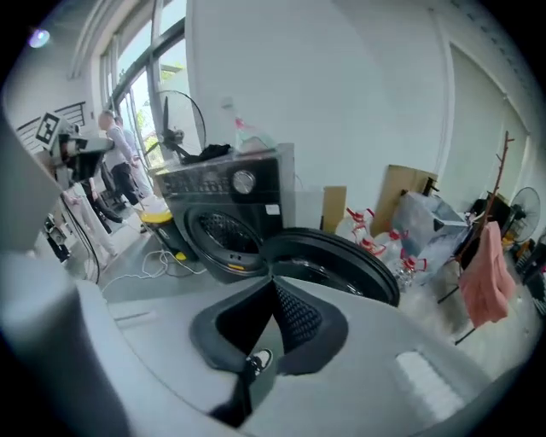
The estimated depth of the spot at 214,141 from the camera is 105.8 centimetres.
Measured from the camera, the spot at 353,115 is 70.3 centimetres away.
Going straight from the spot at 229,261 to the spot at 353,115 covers 129.7 centimetres.
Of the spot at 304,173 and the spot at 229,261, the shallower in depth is the spot at 229,261.
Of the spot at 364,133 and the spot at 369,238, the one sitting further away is the spot at 364,133.
